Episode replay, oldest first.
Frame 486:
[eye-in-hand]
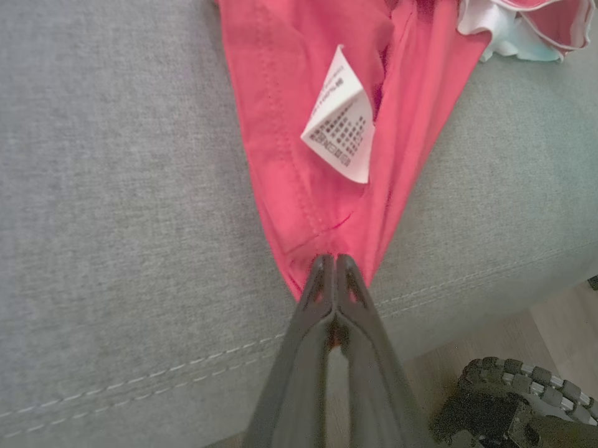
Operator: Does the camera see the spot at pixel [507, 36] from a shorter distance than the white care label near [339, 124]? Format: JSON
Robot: {"estimate": false}
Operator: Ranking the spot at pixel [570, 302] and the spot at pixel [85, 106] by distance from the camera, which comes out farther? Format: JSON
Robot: {"estimate": "spot at pixel [570, 302]"}
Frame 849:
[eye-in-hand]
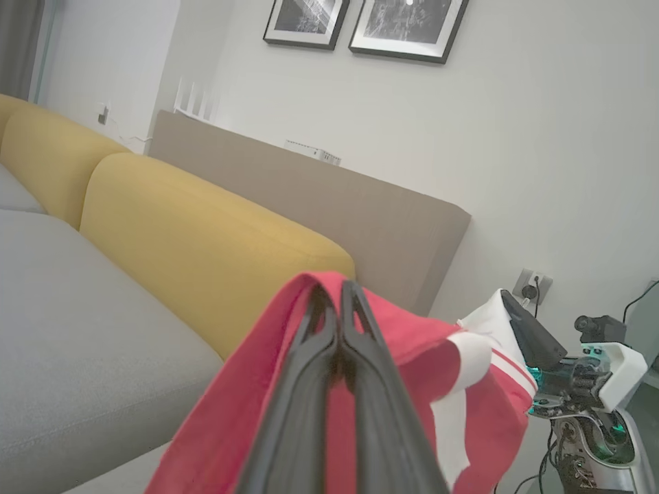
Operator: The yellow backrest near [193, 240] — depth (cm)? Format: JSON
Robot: {"estimate_cm": 100.1}
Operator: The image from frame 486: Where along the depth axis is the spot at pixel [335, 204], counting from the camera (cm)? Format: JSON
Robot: {"estimate_cm": 13.0}
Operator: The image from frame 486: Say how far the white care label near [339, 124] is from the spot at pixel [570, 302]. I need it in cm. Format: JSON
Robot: {"estimate_cm": 80.0}
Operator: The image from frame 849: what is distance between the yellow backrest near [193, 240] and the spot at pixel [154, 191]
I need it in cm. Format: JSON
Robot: {"estimate_cm": 29.8}
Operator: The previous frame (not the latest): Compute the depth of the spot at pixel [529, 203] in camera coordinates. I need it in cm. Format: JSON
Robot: {"estimate_cm": 18.7}
